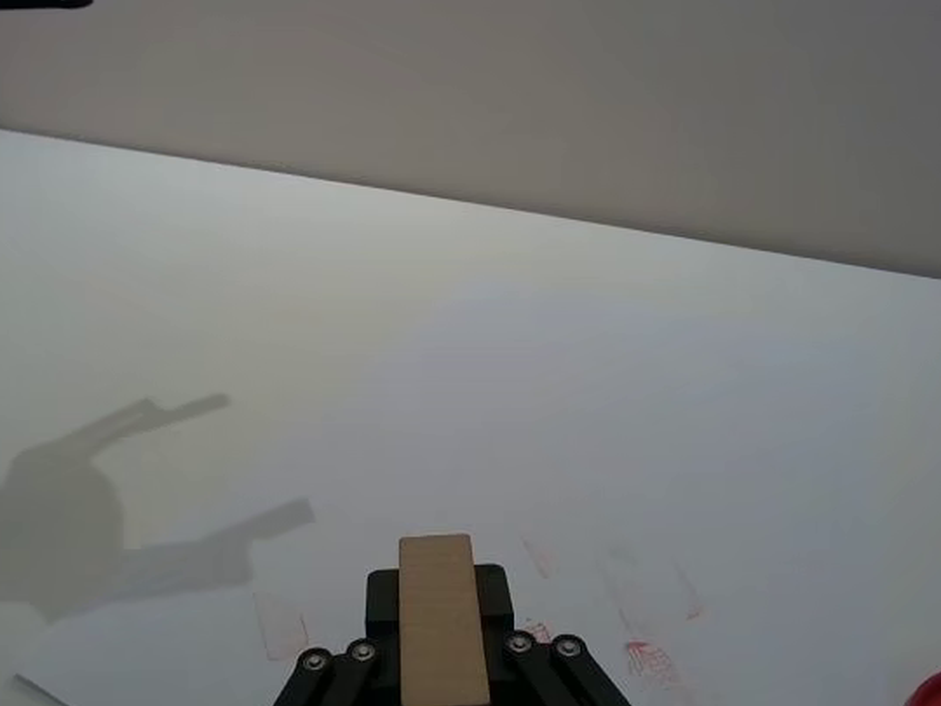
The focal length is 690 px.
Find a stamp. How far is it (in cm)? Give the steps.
Position in the image: (441, 624)
Edge pixels: (399, 627), (481, 625)
Size in the image = sqrt((481 - 399)**2 + (627 - 625)**2) = 82 px
Real size ~ 1.7 cm
Depth = focal length * real size / size in the image = 690 * 1.7 / 82 = 14.3 cm
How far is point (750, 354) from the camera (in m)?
0.317
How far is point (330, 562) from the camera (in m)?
0.215
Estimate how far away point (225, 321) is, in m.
0.351
